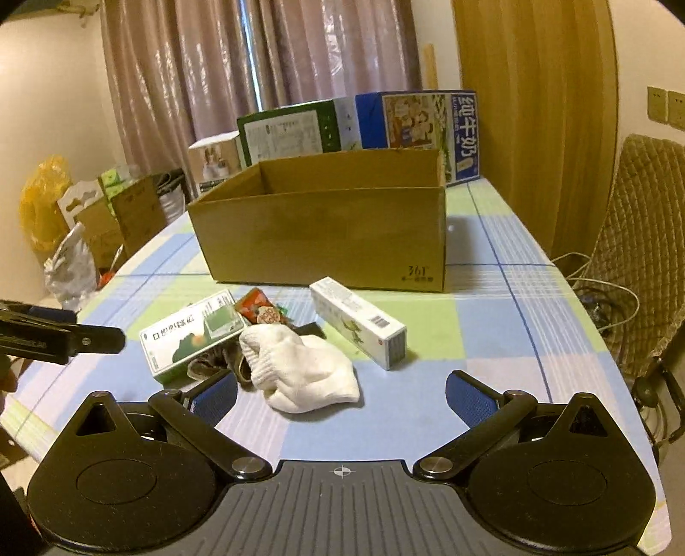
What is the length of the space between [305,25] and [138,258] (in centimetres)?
139.7

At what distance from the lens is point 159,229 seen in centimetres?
141.2

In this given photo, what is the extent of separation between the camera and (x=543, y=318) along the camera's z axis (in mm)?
307

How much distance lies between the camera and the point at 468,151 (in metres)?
0.66

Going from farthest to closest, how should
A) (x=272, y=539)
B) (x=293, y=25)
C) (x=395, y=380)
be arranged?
1. (x=293, y=25)
2. (x=395, y=380)
3. (x=272, y=539)

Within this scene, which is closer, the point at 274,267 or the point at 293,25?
the point at 274,267

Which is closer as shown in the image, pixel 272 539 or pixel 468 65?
pixel 272 539

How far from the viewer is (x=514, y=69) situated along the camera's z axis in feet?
1.85

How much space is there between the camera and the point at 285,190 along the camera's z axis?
0.58 meters

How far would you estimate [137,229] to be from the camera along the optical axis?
1216 mm

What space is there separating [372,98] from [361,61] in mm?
1075

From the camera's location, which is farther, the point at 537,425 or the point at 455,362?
the point at 455,362

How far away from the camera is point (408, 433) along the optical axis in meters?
0.23

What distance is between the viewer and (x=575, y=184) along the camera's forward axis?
709 millimetres

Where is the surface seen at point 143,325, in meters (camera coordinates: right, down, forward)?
(-0.289, 0.043, 0.402)

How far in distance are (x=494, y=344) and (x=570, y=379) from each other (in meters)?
0.09

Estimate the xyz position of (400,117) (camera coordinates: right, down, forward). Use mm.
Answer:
(113, -343, 540)

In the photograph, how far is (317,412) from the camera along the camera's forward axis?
258 mm

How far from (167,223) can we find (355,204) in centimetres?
152.5

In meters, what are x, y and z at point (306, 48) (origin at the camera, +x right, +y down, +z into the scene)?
(-0.174, -1.231, 1.237)

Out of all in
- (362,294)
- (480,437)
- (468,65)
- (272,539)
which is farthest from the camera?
(468,65)

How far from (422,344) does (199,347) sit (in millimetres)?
223

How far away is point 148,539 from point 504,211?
0.65 metres
